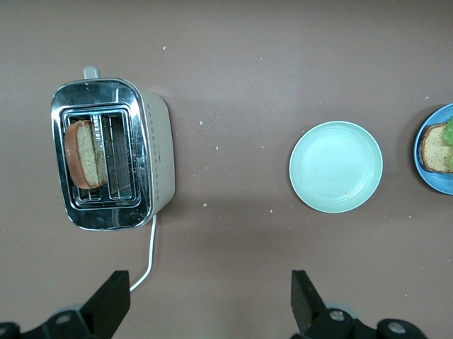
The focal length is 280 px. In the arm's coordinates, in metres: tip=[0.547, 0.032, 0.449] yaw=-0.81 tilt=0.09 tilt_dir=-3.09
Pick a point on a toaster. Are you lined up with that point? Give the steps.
Toaster: pixel (114, 151)
Going straight down, the gripper lands at: (235, 168)
Error right in the picture ≈ -0.204 m
Error up in the picture ≈ 0.054 m
Picture right, in the arm's axes = (cos(yaw), sin(yaw)) = (cos(-0.81), sin(-0.81)) = (0.689, -0.724)
Picture up, in the arm's axes = (-sin(yaw), cos(yaw)) = (0.724, 0.689)
Move = error right × picture right + error up × picture up = -0.204 × (0.689, -0.724) + 0.054 × (0.724, 0.689) = (-0.101, 0.185) m
Target = tip + move = (0.547, 0.032) + (-0.101, 0.185) = (0.446, 0.217) m
Length of the move = √((-0.101)² + 0.185²) = 0.211 m
Lined up (within 0.02 m)? 0.211 ≥ 0.02, so no
